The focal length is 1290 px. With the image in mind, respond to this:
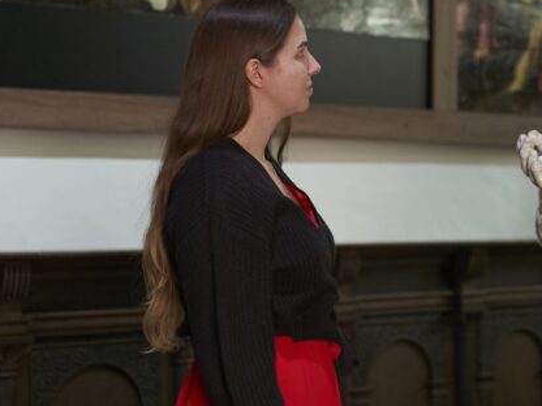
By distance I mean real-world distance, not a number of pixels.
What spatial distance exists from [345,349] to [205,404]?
1.12ft

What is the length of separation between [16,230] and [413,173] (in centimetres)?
191

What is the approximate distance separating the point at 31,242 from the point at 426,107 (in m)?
1.99

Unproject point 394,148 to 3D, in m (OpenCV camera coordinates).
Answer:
(0.55, -0.24, 5.75)

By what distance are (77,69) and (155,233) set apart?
8.36 ft

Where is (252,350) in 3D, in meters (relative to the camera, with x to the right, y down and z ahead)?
(-0.03, 0.25, 2.23)

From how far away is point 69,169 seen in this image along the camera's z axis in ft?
15.9

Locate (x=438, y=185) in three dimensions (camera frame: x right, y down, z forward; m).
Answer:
(0.77, -0.08, 5.90)

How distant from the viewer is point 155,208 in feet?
8.03

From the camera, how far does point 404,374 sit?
5.67 metres

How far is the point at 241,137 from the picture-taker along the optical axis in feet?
8.06

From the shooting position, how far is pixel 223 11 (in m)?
2.45

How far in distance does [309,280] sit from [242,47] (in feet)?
1.48

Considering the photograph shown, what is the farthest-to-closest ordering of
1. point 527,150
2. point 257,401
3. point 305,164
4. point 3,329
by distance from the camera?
point 305,164, point 3,329, point 527,150, point 257,401

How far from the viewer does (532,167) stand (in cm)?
263

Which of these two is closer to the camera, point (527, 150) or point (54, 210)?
point (527, 150)

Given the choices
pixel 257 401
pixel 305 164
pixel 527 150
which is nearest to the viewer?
pixel 257 401

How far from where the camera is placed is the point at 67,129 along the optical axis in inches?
190

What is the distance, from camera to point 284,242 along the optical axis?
2.35 meters

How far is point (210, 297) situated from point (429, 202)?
12.2 feet

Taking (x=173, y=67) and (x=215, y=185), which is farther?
(x=173, y=67)

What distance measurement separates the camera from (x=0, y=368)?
4515mm

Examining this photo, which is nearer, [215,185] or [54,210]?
[215,185]
